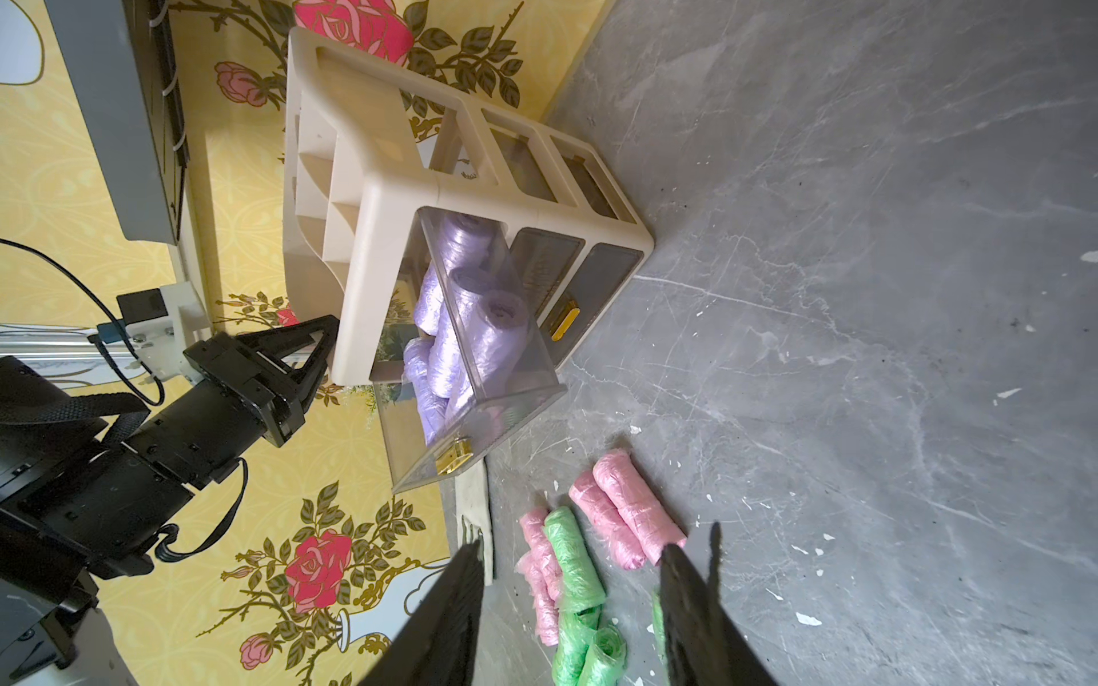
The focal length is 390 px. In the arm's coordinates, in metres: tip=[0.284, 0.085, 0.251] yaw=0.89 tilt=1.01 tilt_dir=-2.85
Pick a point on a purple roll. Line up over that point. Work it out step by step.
Purple roll: at (466, 232)
Spot straight below the gripper: (874, 441)
Gap right in the image ≈ -0.167 m
Gap up in the image ≈ 0.126 m
Image right, in the arm's axes = (cos(yaw), sin(yaw)) = (cos(0.89), sin(0.89)) = (0.629, 0.777)
Image up, in the arm's axes = (-sin(yaw), cos(yaw)) = (-0.777, 0.629)
Move = gap right × image right + gap up × image up = -0.167 × (0.629, 0.777) + 0.126 × (-0.777, 0.629) = (-0.203, -0.051) m
Goal = tip + move = (0.284, 0.085) + (-0.203, -0.051) = (0.081, 0.034) m
Distance to move = √((-0.203)² + (-0.051)²) = 0.209 m
Lined up already (within 0.02 m)? 0.209 ≥ 0.02, so no
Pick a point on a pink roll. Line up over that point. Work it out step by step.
Pink roll: at (589, 496)
Spot straight below the gripper: (874, 441)
Gap right in the image ≈ -0.238 m
Gap up in the image ≈ -0.090 m
Image right, in the arm's axes = (cos(yaw), sin(yaw)) = (cos(0.89), sin(0.89)) = (0.629, 0.777)
Image up, in the arm's axes = (-sin(yaw), cos(yaw)) = (-0.777, 0.629)
Move = gap right × image right + gap up × image up = -0.238 × (0.629, 0.777) + (-0.090) × (-0.777, 0.629) = (-0.080, -0.242) m
Goal = tip + move = (0.284, 0.085) + (-0.080, -0.242) = (0.204, -0.157) m
Distance to move = √((-0.080)² + (-0.242)²) = 0.255 m
Lined up already (within 0.02 m)? 0.255 ≥ 0.02, so no
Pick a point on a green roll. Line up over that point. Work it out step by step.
Green roll: at (585, 594)
Spot straight below the gripper: (874, 441)
Gap right in the image ≈ -0.248 m
Gap up in the image ≈ -0.191 m
Image right, in the arm's axes = (cos(yaw), sin(yaw)) = (cos(0.89), sin(0.89)) = (0.629, 0.777)
Image up, in the arm's axes = (-sin(yaw), cos(yaw)) = (-0.777, 0.629)
Move = gap right × image right + gap up × image up = -0.248 × (0.629, 0.777) + (-0.191) × (-0.777, 0.629) = (-0.008, -0.313) m
Goal = tip + move = (0.284, 0.085) + (-0.008, -0.313) = (0.276, -0.228) m
Distance to move = √((-0.008)² + (-0.313)²) = 0.313 m
Lined up already (within 0.02 m)? 0.313 ≥ 0.02, so no
